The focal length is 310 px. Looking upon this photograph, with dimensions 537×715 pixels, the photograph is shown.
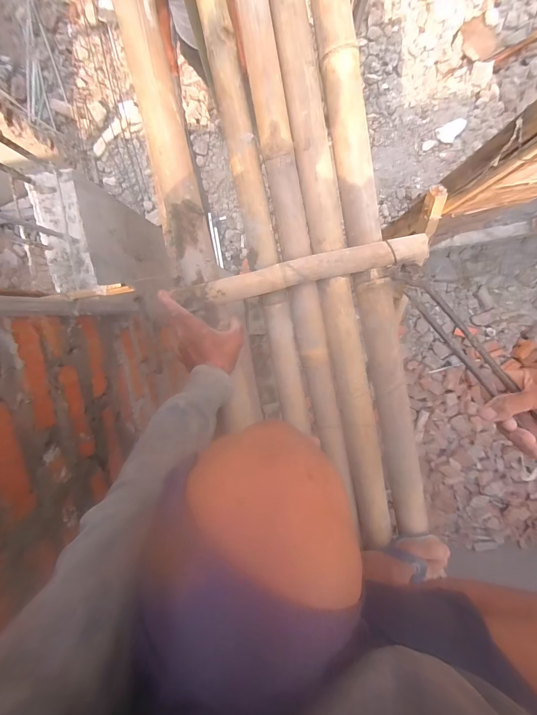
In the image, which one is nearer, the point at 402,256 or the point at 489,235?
the point at 402,256

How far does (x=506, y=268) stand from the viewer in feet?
7.45

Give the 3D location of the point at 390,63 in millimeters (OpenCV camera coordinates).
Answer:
(816, -1963, 2073)

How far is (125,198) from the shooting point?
2247 millimetres

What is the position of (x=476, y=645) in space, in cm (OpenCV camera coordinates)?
(19.9, 27.6, 29.7)

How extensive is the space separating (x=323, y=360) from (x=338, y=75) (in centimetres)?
42.7

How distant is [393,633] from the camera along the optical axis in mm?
333

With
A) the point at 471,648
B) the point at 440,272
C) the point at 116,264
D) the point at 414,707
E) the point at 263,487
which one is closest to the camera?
the point at 263,487

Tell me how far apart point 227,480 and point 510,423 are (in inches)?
14.82

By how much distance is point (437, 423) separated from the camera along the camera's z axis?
226.1 cm

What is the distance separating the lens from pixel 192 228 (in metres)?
0.49

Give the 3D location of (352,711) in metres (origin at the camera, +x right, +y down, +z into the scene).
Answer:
(0.049, 0.210, 0.184)

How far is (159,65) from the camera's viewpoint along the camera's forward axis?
45.9 cm

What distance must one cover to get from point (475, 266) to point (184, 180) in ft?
8.05

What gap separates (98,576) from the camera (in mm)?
218

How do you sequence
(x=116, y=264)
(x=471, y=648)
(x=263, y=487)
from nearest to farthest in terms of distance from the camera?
1. (x=263, y=487)
2. (x=471, y=648)
3. (x=116, y=264)

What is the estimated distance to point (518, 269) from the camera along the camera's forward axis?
7.480ft

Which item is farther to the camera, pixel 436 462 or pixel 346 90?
pixel 436 462

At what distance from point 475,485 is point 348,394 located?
2.41 meters

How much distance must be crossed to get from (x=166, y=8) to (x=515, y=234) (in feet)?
7.70

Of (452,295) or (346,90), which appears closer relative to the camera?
(346,90)

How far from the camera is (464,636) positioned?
0.31 metres

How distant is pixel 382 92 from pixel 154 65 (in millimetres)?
2307
